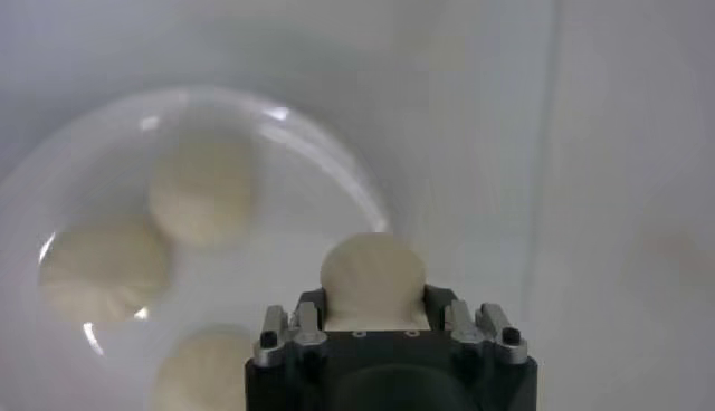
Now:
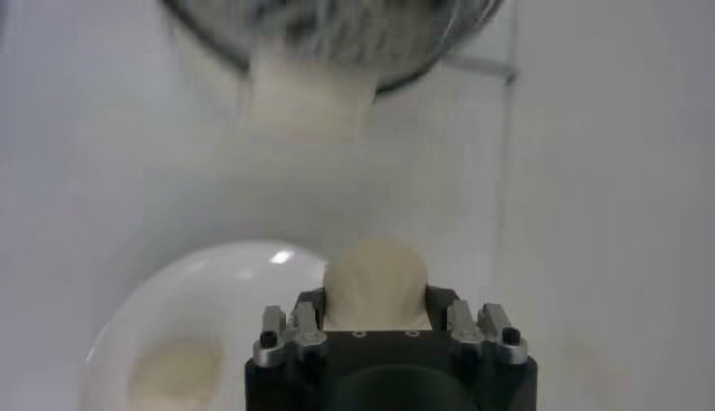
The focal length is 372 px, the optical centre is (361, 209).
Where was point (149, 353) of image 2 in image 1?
[78, 229]
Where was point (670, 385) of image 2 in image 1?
out of view
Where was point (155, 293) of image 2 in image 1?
[87, 153]
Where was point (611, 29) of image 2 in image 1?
out of view
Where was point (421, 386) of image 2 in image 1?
on the gripper
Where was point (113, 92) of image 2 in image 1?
out of view
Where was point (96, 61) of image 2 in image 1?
out of view
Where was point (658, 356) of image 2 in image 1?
out of view
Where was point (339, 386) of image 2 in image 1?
on the gripper
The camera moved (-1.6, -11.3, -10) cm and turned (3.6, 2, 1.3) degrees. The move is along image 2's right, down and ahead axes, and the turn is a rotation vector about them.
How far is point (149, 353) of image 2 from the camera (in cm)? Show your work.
In image 1: (78, 229)
Lens distortion: small
With the camera's turn undone = (78, 229) rotated by (-3.6, -2, -1.3) degrees = (56, 260)
Shift in x = 56 - 149 = -93 px
Pixels from centre = 56 - 361 = -305 px
Depth = (focal length × move right - pixels from centre × move ahead) / shift = (372 × (-1.6) - (-305) × (-10)) / (-93) = (-595.2 - 3050) / (-93) = -3645.2 / (-93) = 39.2 cm
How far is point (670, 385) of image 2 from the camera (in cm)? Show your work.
In image 1: out of view, so can't triangulate
Depth ≈ 60.8 cm
